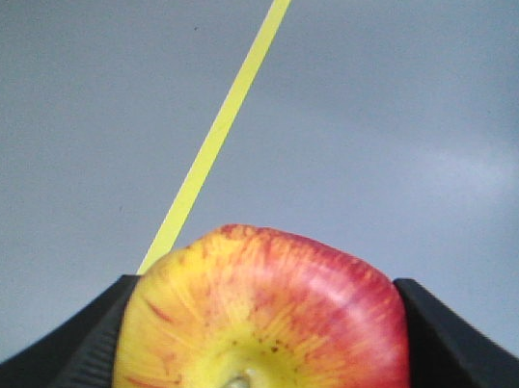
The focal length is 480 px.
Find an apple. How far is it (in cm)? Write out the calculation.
Location: (261, 333)
Endpoints: (121, 331), (406, 331)
Size in the image = 406 - 121 = 285 px
Actual size ~ 5.9 cm
Distance = focal length * actual size / size in the image = 480 * 5.9 / 285 = 9.9 cm
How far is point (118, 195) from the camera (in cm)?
135.4
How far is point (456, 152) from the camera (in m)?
1.28
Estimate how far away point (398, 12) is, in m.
1.53
